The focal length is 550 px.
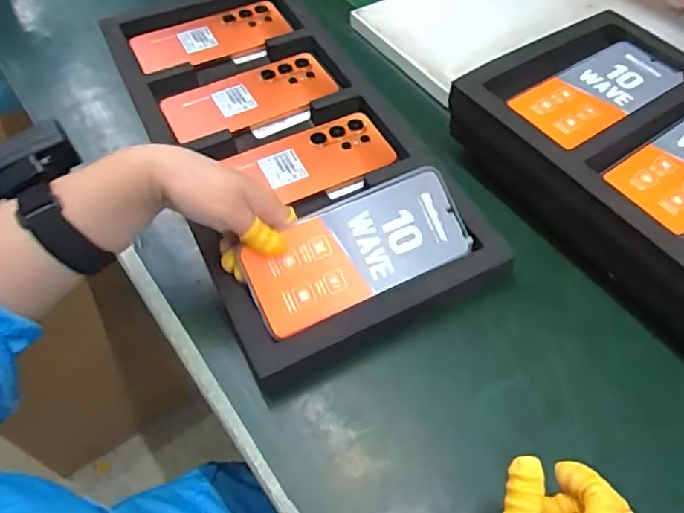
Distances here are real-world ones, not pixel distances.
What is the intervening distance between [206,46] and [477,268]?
40.8cm

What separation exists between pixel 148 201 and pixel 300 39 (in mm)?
319

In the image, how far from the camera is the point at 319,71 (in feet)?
1.970

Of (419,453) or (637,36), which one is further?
(637,36)

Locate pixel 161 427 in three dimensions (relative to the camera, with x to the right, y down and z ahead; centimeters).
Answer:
(-35.3, 33.6, 111.8)

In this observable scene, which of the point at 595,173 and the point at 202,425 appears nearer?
the point at 595,173

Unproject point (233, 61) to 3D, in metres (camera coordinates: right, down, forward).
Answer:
(-0.119, -0.216, 0.623)

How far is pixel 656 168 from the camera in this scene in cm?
42.8

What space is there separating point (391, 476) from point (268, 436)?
0.299 feet

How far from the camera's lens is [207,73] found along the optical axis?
611 mm

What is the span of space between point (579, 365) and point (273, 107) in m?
0.379

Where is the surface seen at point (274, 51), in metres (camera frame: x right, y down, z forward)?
(-0.074, -0.227, 0.620)

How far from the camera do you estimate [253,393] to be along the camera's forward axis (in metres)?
0.416

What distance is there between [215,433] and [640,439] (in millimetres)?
915

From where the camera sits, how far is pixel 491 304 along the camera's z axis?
1.436 ft

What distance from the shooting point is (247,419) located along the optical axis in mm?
403

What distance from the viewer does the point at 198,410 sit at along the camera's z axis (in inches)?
44.64

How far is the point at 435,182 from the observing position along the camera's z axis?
0.442 meters

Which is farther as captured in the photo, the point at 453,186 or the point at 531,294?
the point at 453,186

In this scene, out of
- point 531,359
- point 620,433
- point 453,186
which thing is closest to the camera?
point 620,433

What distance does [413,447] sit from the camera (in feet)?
1.247

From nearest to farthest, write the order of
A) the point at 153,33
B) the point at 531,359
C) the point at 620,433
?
the point at 620,433 < the point at 531,359 < the point at 153,33

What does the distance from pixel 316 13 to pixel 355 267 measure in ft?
1.306
